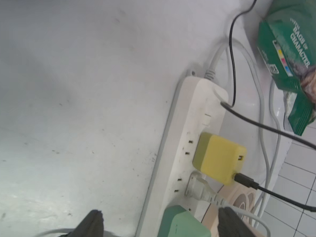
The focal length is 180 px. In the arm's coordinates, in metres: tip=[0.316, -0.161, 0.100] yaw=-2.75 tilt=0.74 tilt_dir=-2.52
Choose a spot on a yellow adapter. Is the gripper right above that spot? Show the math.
Yellow adapter: at (218, 159)
Spot straight below the gripper: (87, 152)
Error right in the image ≈ 0.120 m
Error up in the image ≈ -0.029 m
Image right, in the arm's axes = (cos(yaw), sin(yaw)) = (cos(-2.75), sin(-2.75)) = (-0.924, -0.382)
Image up, in the arm's axes = (-sin(yaw), cos(yaw)) = (0.382, -0.924)
Move = error right × image right + error up × image up = 0.120 × (-0.924, -0.382) + (-0.029) × (0.382, -0.924) = (-0.122, -0.019) m
New position = tip + move = (0.316, -0.161) + (-0.122, -0.019) = (0.194, -0.180) m
Distance to move = √((-0.122)² + (-0.019)²) = 0.123 m
Lined up (within 0.02 m)? 0.123 ≥ 0.02, so no
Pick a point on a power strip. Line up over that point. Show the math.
Power strip: at (194, 120)
Spot straight below the gripper: (87, 152)
Error right in the image ≈ 0.115 m
Error up in the image ≈ 0.008 m
Image right, in the arm's axes = (cos(yaw), sin(yaw)) = (cos(-2.75), sin(-2.75)) = (-0.924, -0.382)
Image up, in the arm's axes = (-sin(yaw), cos(yaw)) = (0.382, -0.924)
Move = error right × image right + error up × image up = 0.115 × (-0.924, -0.382) + 0.008 × (0.382, -0.924) = (-0.103, -0.051) m
New position = tip + move = (0.316, -0.161) + (-0.103, -0.051) = (0.213, -0.212) m
Distance to move = √((-0.103)² + (-0.051)²) = 0.115 m
Lined up before the move (within 0.02 m)? 0.115 ≥ 0.02, so no
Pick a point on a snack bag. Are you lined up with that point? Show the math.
Snack bag: at (299, 45)
Spot straight below the gripper: (87, 152)
Error right in the image ≈ 0.259 m
Error up in the image ≈ 0.084 m
Image right, in the arm's axes = (cos(yaw), sin(yaw)) = (cos(-2.75), sin(-2.75)) = (-0.924, -0.382)
Image up, in the arm's axes = (-sin(yaw), cos(yaw)) = (0.382, -0.924)
Move = error right × image right + error up × image up = 0.259 × (-0.924, -0.382) + 0.084 × (0.382, -0.924) = (-0.207, -0.177) m
New position = tip + move = (0.316, -0.161) + (-0.207, -0.177) = (0.109, -0.338) m
Distance to move = √((-0.207)² + (-0.177)²) = 0.272 m
Lined up (within 0.02 m)? 0.272 ≥ 0.02, so no
